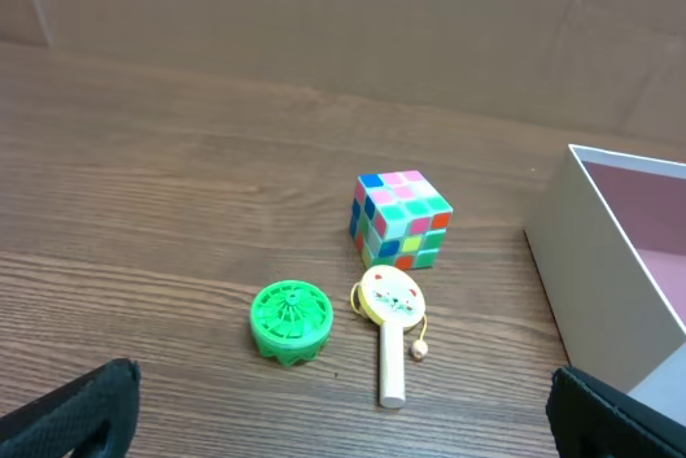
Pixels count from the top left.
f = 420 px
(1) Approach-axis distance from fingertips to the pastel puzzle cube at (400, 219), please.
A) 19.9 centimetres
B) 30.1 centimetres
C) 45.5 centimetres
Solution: A)
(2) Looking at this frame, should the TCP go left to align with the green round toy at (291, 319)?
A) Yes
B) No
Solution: A)
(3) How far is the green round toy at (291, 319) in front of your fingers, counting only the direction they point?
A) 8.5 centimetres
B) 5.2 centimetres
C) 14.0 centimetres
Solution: C)
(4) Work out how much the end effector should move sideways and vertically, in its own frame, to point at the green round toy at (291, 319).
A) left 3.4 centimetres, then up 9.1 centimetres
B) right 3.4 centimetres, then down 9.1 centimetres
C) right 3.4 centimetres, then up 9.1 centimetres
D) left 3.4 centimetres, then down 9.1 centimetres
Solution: D)
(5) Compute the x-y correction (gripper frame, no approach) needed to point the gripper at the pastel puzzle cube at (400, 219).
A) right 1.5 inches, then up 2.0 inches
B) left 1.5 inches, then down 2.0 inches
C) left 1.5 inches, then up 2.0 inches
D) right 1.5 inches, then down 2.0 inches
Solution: D)
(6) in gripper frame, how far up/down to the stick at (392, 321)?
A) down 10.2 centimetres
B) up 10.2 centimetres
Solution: A)
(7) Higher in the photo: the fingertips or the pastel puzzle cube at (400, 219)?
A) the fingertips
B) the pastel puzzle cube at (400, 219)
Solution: B)
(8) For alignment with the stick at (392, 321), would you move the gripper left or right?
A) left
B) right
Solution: B)
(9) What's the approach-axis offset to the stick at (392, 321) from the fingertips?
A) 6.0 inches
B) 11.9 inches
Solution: A)
